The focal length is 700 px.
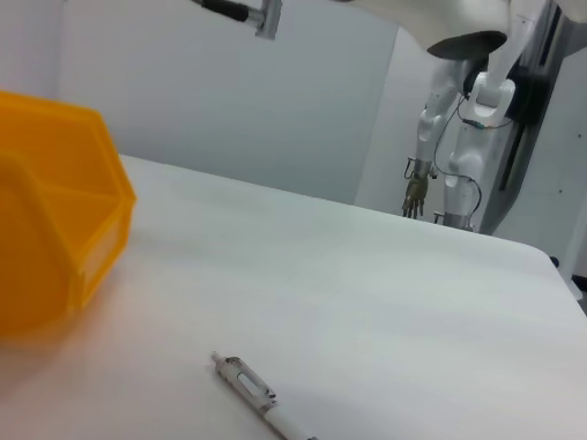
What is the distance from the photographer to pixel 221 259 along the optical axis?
0.602 m

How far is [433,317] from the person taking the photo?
22.72 inches

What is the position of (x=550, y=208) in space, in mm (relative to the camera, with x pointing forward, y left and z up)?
(2073, -740, 33)

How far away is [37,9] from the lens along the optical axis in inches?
30.43

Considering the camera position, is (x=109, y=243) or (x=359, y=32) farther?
(x=359, y=32)

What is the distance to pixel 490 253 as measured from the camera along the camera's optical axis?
759 millimetres

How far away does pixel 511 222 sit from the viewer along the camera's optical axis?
2095mm

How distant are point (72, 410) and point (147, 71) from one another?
569mm

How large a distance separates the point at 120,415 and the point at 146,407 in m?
0.016

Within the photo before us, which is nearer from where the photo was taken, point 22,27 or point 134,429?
point 134,429

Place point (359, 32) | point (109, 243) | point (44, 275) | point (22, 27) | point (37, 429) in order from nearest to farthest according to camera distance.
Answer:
point (37, 429) → point (44, 275) → point (109, 243) → point (22, 27) → point (359, 32)

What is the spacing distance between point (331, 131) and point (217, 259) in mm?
351

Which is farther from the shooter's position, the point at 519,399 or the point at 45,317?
the point at 519,399

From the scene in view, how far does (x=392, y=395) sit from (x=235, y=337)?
111mm

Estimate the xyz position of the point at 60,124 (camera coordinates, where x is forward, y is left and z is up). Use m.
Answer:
(0.496, 0.165, 0.068)

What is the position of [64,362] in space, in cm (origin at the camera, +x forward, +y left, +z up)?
(41.4, 13.5, -8.4)

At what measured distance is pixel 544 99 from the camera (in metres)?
1.969

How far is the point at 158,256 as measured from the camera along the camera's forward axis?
0.582 m

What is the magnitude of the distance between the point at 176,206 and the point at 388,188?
2136 millimetres

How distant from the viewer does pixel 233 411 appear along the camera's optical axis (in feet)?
1.317

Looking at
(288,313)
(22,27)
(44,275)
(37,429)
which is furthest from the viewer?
(22,27)

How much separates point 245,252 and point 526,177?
158.2cm

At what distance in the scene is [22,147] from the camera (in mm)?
502
